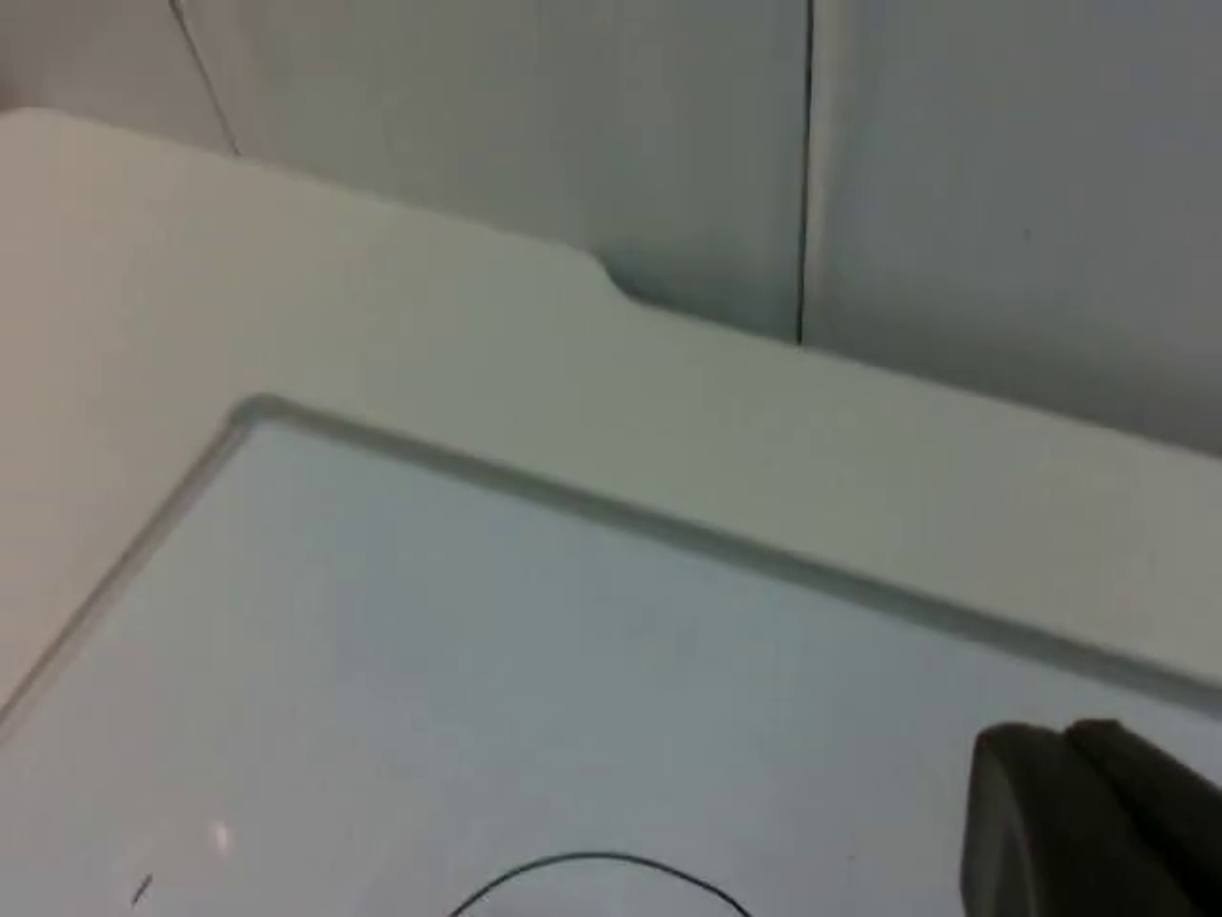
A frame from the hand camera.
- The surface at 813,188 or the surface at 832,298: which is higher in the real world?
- The surface at 813,188
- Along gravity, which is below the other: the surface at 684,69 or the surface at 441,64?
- The surface at 441,64
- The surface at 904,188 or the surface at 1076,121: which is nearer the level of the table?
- The surface at 904,188
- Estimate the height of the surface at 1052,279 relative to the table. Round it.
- About 4 centimeters
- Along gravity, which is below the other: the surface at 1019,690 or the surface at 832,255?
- The surface at 1019,690
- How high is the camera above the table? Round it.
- About 45 centimeters
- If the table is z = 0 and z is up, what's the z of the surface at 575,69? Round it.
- About 11 centimeters
